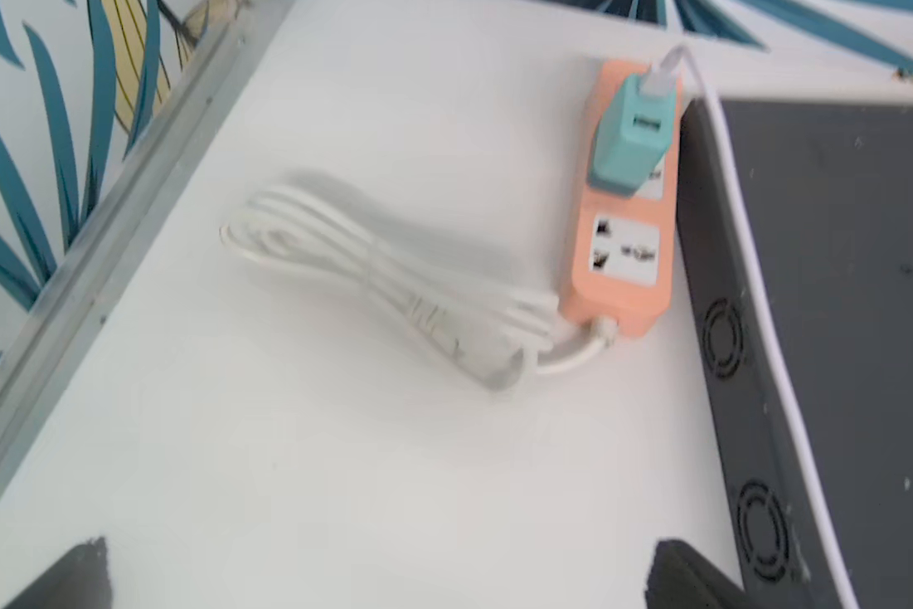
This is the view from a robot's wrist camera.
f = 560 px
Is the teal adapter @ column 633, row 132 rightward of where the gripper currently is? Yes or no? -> Yes.
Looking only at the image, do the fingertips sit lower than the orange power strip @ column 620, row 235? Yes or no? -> Yes.
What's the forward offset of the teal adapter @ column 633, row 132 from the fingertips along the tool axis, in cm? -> I'd say 19.5 cm.
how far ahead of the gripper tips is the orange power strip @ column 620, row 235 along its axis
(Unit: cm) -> Still 19.7 cm.
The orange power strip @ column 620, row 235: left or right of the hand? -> The orange power strip @ column 620, row 235? right.
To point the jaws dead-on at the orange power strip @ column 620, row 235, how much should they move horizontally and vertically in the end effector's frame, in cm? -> Move 12.6 cm right and 3.6 cm down.
